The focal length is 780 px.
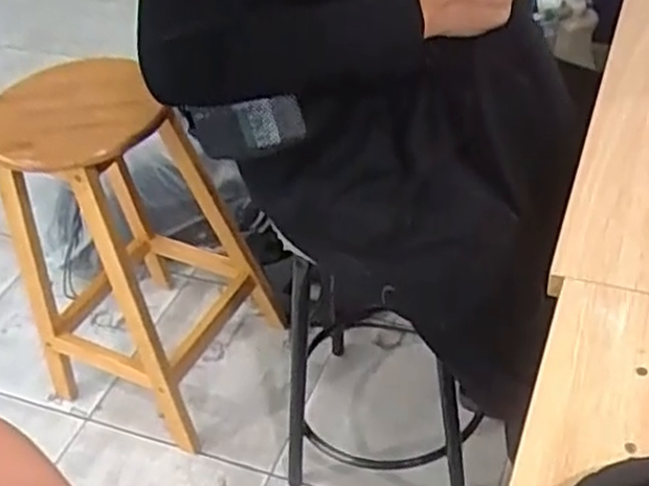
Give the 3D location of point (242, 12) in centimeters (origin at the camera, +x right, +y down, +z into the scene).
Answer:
(-7.6, -21.6, 73.3)

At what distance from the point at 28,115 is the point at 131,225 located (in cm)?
41.6

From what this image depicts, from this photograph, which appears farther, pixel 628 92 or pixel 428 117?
pixel 428 117

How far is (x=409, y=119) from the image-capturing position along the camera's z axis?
2.929 ft

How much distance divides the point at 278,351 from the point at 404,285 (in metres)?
0.706

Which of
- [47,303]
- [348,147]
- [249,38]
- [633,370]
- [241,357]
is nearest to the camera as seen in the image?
[633,370]

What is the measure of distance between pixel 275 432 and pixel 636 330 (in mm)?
974

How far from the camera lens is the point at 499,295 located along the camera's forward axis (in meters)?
0.846

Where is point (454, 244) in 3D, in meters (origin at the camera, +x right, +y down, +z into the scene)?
(0.139, 0.001, 0.821)

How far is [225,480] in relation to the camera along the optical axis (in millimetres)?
1397

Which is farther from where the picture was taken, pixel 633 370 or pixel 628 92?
pixel 628 92

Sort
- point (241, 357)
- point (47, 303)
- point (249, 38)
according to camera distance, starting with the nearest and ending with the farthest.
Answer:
point (249, 38) → point (47, 303) → point (241, 357)

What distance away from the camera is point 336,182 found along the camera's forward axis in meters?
0.849

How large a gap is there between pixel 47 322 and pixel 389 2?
0.919m

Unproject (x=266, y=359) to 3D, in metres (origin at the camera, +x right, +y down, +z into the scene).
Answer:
(-0.113, 0.230, 1.552)

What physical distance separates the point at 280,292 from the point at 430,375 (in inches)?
13.77

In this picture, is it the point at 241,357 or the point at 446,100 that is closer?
the point at 446,100

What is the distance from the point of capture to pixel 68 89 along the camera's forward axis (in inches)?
47.21

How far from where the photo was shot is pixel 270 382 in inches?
59.67

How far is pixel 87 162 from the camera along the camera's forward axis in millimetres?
1099

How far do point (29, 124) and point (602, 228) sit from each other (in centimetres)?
82.2

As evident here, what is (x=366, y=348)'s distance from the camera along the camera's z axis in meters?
1.557

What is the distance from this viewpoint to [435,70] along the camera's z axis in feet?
2.884
